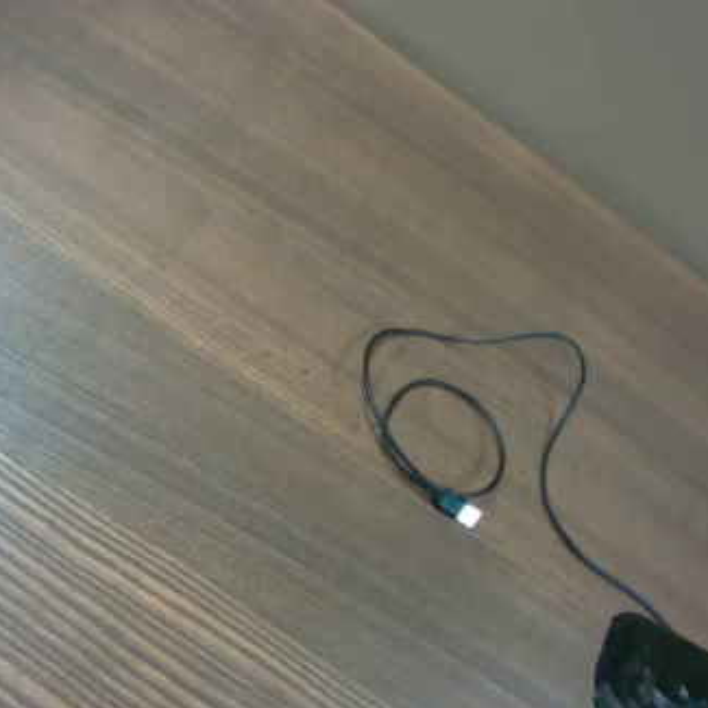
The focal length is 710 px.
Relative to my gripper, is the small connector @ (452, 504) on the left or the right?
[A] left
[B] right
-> B
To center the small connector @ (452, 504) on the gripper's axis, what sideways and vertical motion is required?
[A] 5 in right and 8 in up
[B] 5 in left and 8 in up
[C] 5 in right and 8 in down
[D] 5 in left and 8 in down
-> C
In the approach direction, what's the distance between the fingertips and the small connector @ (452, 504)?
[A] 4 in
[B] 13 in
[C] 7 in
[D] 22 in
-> B
